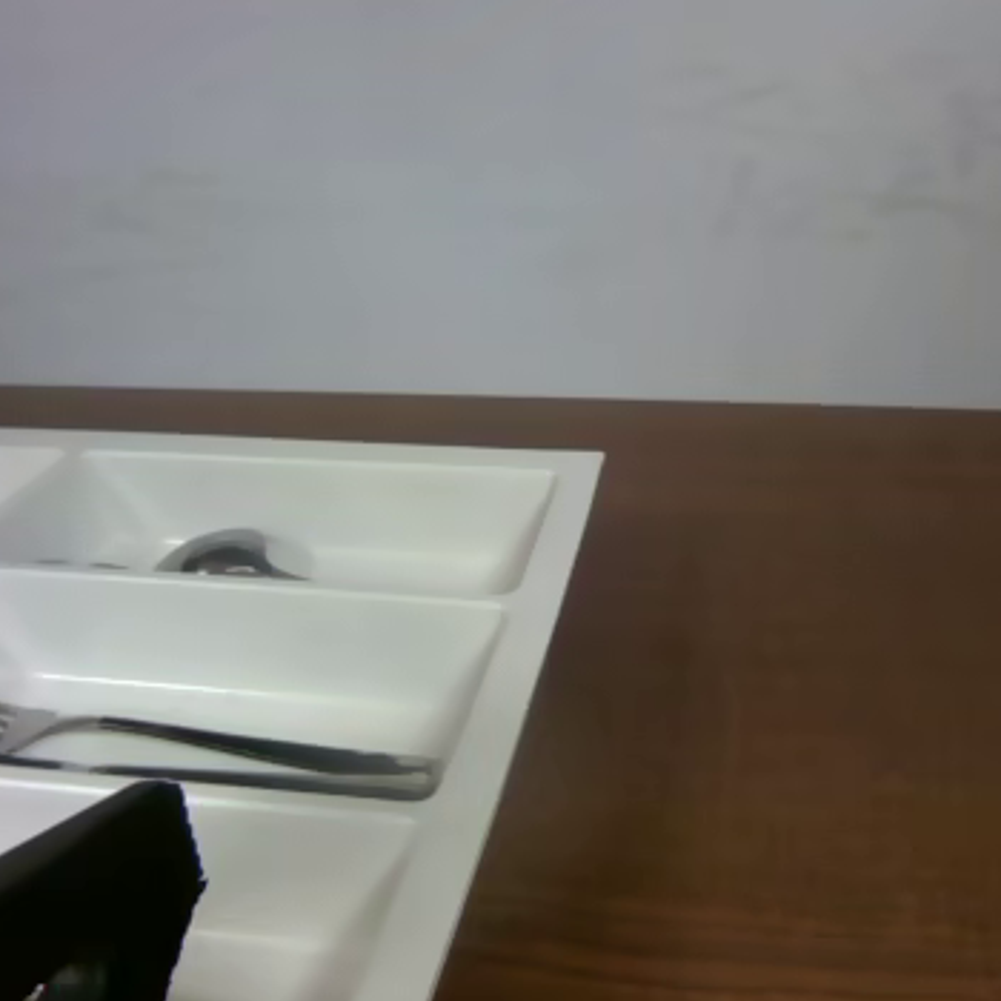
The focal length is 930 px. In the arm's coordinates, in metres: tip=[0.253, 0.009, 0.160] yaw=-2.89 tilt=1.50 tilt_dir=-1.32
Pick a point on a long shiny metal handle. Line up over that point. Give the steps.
Long shiny metal handle: pixel (298, 753)
Where the gripper would land: below the picture
Error right in the picture ≈ -0.122 m
Error up in the picture ≈ 0.182 m
Picture right, in the arm's axes = (cos(yaw), sin(yaw)) = (cos(-2.89), sin(-2.89)) = (-0.969, -0.249)
Picture up, in the arm's axes = (-sin(yaw), cos(yaw)) = (0.249, -0.969)
Move = error right × picture right + error up × picture up = -0.122 × (-0.969, -0.249) + 0.182 × (0.249, -0.969) = (0.164, -0.146) m
Goal = tip + move = (0.253, 0.009) + (0.164, -0.146) = (0.417, -0.137) m
Distance to move = √(0.164² + (-0.146)²) = 0.220 m
Lined up to begin with (within 0.02 m)? 0.220 ≥ 0.02, so no
